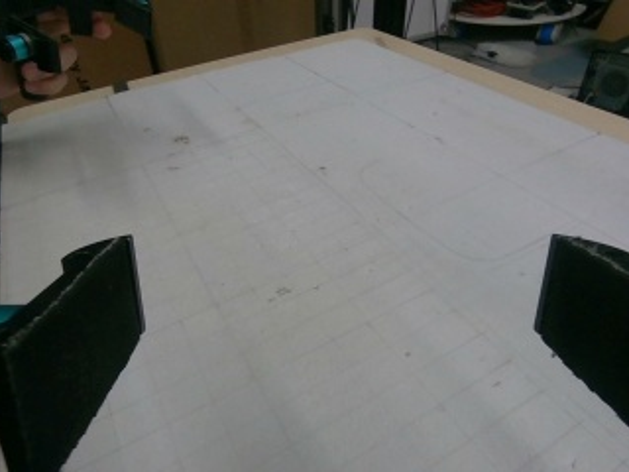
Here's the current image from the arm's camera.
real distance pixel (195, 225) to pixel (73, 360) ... 0.266 metres
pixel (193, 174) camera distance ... 0.378 metres
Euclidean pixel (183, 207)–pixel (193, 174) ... 0.050 metres
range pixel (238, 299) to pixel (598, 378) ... 0.210 metres
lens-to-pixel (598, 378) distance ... 0.077 metres
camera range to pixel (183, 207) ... 0.341 metres
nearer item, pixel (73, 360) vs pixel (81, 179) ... Pixel (73, 360)
